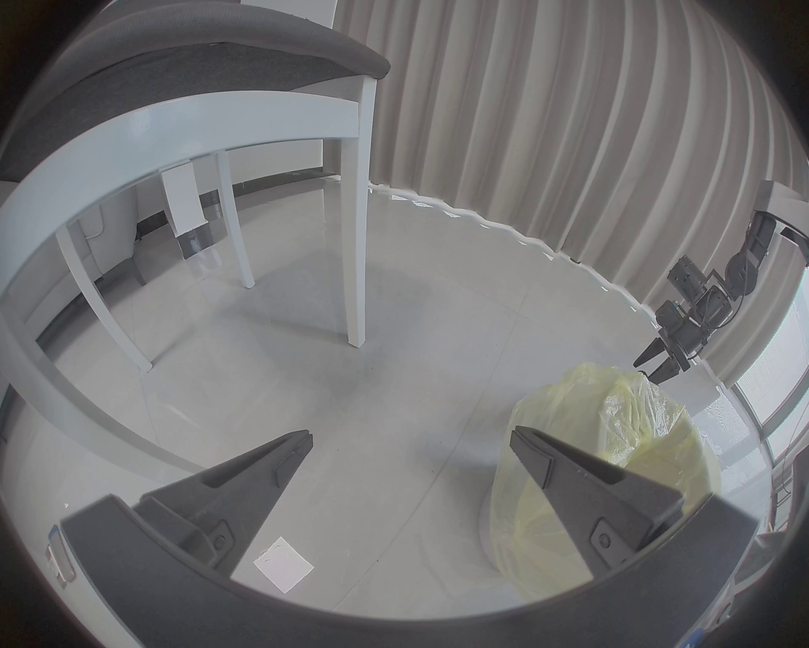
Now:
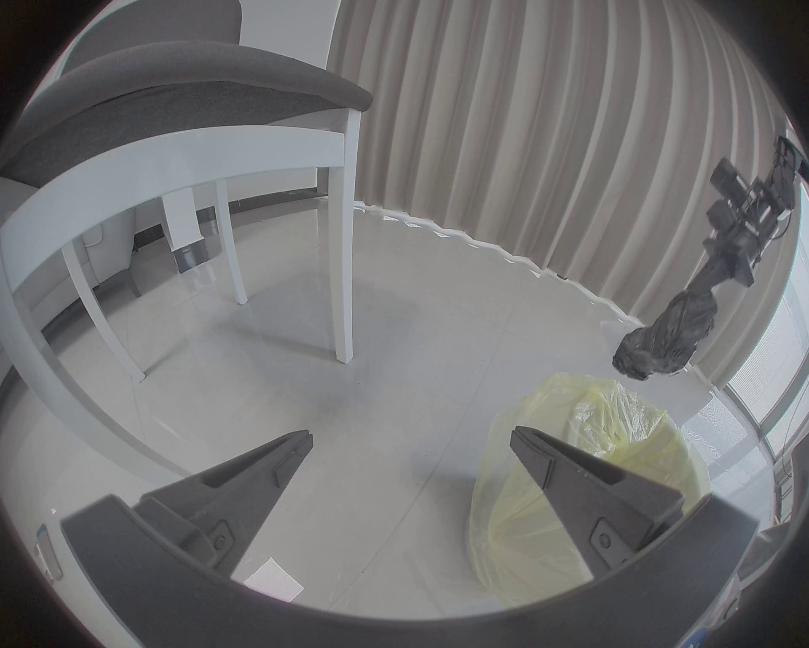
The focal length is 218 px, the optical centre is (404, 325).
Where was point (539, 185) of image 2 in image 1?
[554, 166]
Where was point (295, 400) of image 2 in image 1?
[306, 386]
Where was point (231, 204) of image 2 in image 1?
[235, 186]
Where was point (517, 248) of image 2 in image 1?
[530, 230]
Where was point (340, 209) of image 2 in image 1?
[354, 184]
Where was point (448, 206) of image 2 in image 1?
[459, 186]
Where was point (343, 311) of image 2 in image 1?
[355, 293]
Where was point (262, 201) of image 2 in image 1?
[266, 182]
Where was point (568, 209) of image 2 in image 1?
[584, 191]
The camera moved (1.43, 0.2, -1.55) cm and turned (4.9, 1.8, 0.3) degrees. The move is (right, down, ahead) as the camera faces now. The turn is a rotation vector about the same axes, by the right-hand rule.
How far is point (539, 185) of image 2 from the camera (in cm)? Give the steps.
Match in image 1: (554, 166)
Lens distortion: too large to triangulate
Estimated depth ≈ 86.8 cm
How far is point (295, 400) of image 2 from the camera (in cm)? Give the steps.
Match in image 1: (306, 386)
Lens distortion: too large to triangulate
Estimated depth ≈ 36.3 cm
